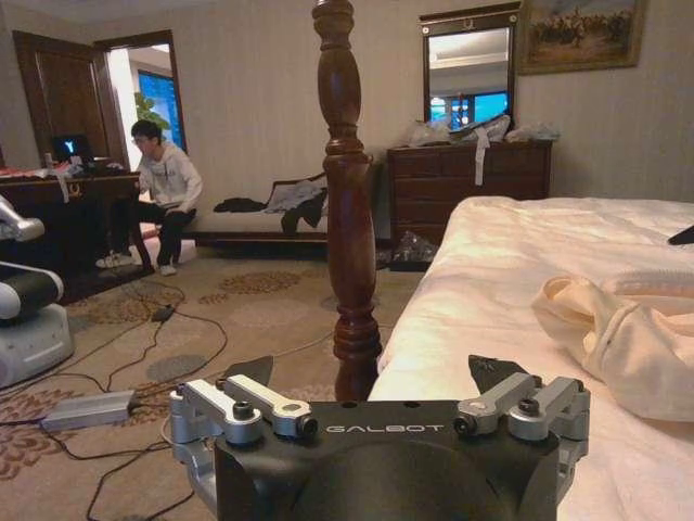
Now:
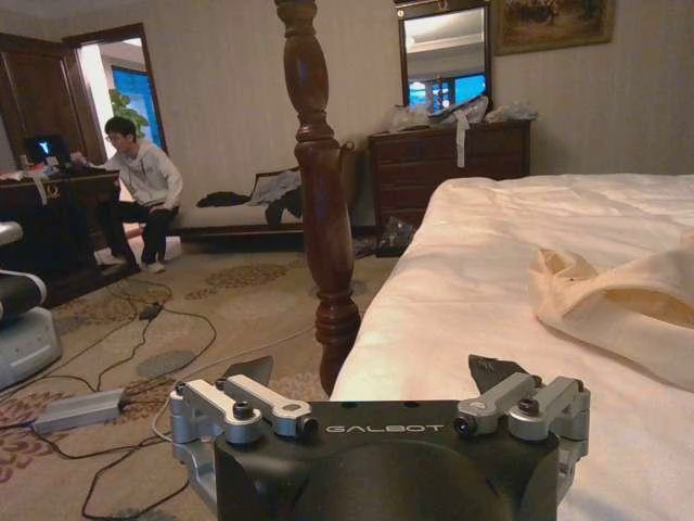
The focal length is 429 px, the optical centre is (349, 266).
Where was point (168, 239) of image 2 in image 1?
[183, 242]
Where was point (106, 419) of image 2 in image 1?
[115, 421]
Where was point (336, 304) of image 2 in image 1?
[356, 319]
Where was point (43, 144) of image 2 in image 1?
[69, 144]
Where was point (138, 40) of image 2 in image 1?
[166, 46]
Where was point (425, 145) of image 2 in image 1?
[444, 162]
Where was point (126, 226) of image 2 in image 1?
[142, 226]
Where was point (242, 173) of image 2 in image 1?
[260, 180]
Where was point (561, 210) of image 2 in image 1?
[588, 234]
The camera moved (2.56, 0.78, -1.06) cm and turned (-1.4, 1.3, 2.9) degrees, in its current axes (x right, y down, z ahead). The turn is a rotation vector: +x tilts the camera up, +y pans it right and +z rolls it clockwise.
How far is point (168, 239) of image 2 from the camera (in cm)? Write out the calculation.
Match in image 1: (183, 242)
Lens distortion: small
Without the rotation = (183, 242) rotated by (1.4, -1.3, -2.9) degrees = (170, 240)
Disparity in x = 170 - 168 = 2 px, too small to triangulate
Depth ~ 444.2 cm
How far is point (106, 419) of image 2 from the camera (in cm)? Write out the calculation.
Match in image 1: (115, 421)
Lens distortion: small
Without the rotation = (115, 421) rotated by (1.4, -1.3, -2.9) degrees = (112, 423)
Disparity in x = 112 - 106 = 6 px, too small to triangulate
Depth ~ 145.5 cm
